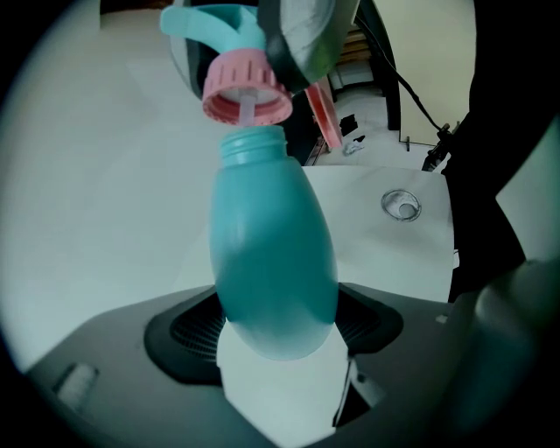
Distance of the spot at pixel [367, 116] relative to the spot at pixel [221, 314] (centimeters)? Answer in JSON. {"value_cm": 255.6}
So how far away from us is the spot at pixel [366, 199] in this picture (centimeters)? Answer in JSON. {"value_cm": 20.4}
Which would the camera see as farther away: the spot at pixel [370, 123] or the spot at pixel [184, 281]? Answer in JSON. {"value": "spot at pixel [370, 123]"}
Give me the range from the camera to the spot at pixel [359, 276]. Answer in centimeters. Answer in JSON. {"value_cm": 14.6}
Out of the spot at pixel [221, 314] and the spot at pixel [367, 116], which one is the farther away? Answer in JSON. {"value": "spot at pixel [367, 116]"}
For the log: distance between the spot at pixel [184, 281] and the spot at pixel [364, 138] (centimeters)? Answer in JSON. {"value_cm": 202.4}
Give the depth of the spot at pixel [364, 138] relative to the camera. Answer in centimeters. Answer in JSON. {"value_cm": 130.0}
